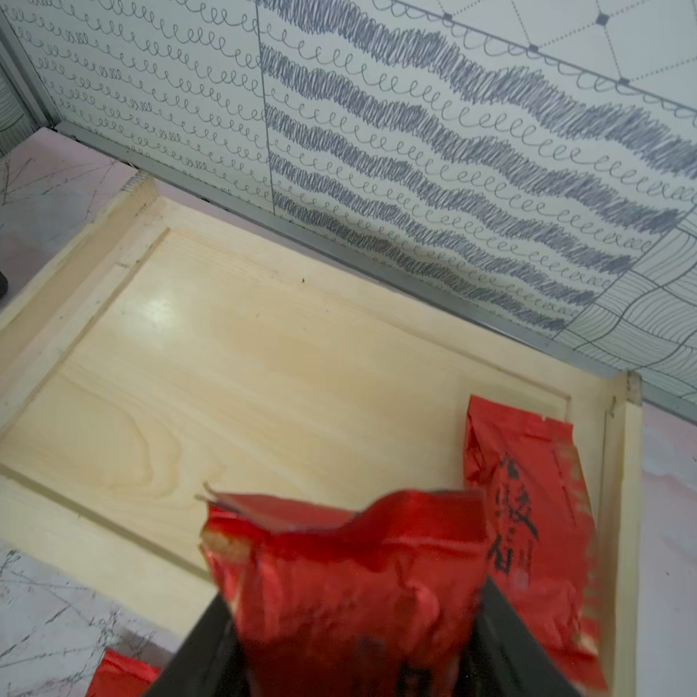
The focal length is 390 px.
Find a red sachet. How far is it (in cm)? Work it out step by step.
Position in the image: (351, 593)
Edges: (221, 593), (479, 593)
Size in pixels = 479 - 221 = 258 px
Physical size ~ 4.4 cm
Depth = focal length * physical size / size in pixels = 390 * 4.4 / 258 = 6.7 cm
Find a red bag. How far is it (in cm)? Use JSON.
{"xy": [521, 453], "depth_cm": 18.1}
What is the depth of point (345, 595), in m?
0.064
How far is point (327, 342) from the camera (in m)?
0.217
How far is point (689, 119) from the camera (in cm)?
28.3
